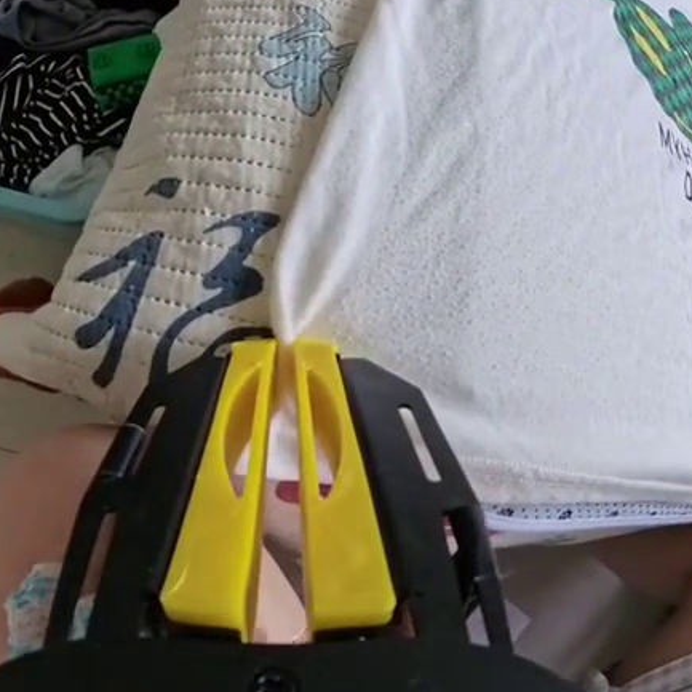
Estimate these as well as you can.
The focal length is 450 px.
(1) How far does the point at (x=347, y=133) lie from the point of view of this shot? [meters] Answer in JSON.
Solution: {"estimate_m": 0.184}
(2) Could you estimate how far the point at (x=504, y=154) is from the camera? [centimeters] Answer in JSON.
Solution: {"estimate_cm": 21.5}
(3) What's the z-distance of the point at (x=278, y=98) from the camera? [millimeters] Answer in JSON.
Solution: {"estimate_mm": 187}
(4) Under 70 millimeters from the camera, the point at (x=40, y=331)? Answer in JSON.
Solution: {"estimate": false}
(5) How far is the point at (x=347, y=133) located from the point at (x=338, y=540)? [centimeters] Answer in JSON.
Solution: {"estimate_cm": 16.9}
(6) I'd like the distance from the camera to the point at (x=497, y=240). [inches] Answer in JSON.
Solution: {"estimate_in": 8.1}
